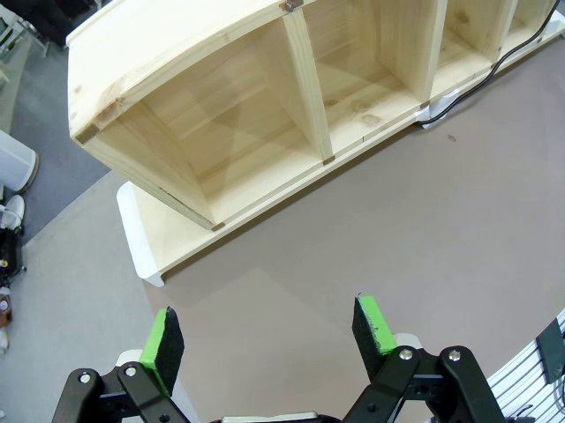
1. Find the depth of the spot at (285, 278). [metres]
0.486m
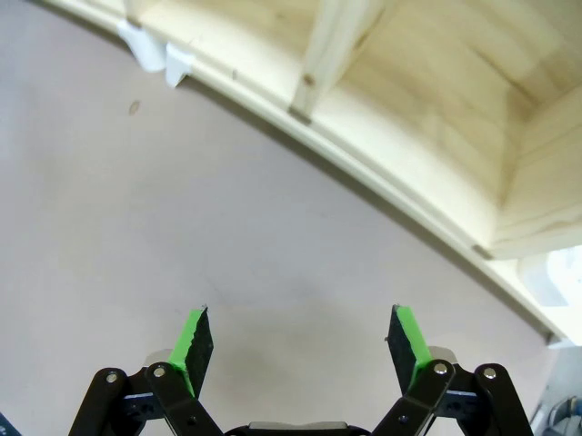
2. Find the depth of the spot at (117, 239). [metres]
0.265m
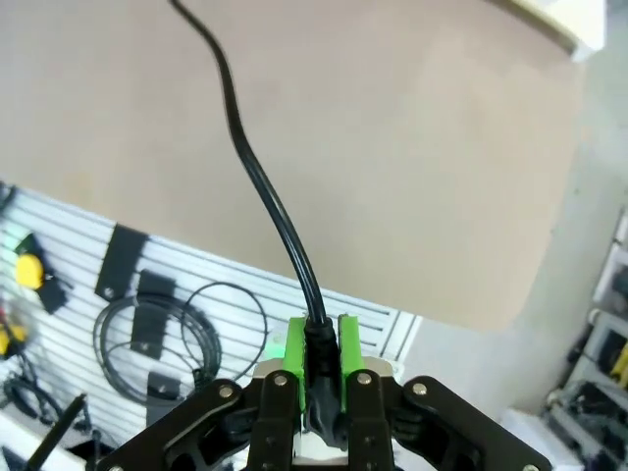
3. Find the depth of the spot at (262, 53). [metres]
0.349m
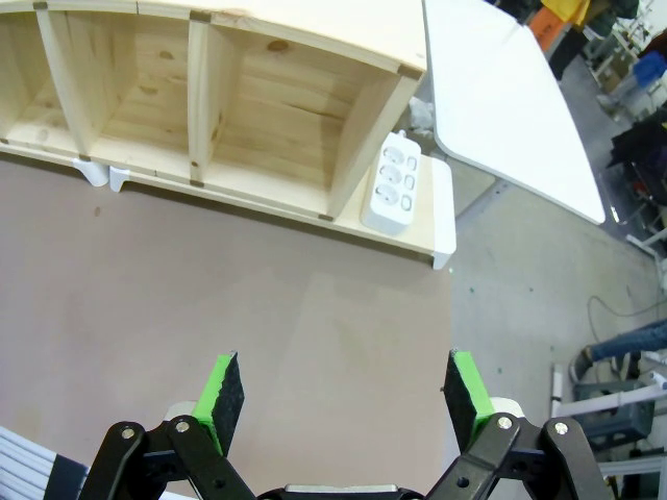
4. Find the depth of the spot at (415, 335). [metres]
0.569m
